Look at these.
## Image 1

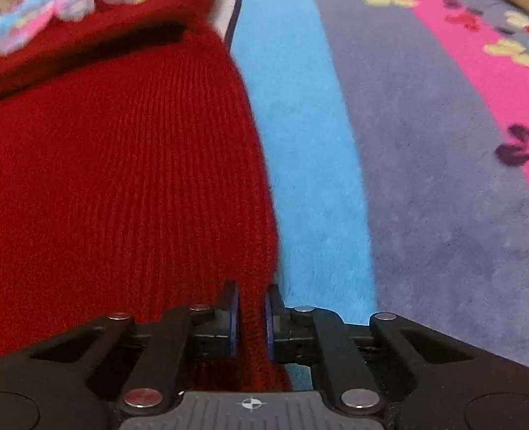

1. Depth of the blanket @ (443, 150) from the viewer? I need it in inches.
9.2 inches
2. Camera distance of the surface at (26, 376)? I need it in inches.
2.2 inches
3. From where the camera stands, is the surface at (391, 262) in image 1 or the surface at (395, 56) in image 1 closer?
the surface at (391, 262) in image 1
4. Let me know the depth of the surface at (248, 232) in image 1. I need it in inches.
6.8 inches
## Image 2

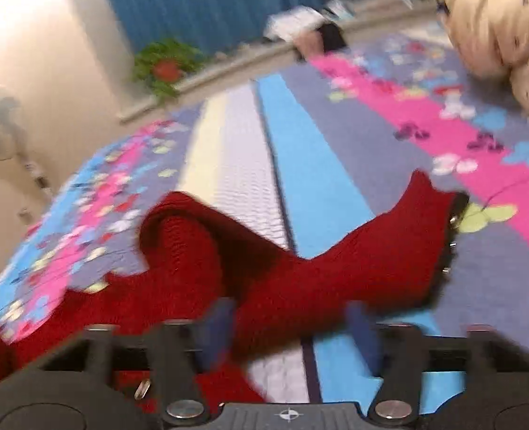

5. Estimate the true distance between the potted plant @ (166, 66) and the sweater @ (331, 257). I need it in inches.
74.7 inches
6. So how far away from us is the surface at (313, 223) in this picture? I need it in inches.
16.9 inches
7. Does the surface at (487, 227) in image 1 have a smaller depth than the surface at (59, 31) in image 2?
yep
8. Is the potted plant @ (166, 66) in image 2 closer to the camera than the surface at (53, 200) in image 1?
nope
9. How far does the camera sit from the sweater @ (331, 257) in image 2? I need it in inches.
12.4 inches
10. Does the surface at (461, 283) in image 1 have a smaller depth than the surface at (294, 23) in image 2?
yep
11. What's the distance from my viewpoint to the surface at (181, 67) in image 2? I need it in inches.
75.1 inches
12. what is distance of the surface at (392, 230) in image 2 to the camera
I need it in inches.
12.5 inches
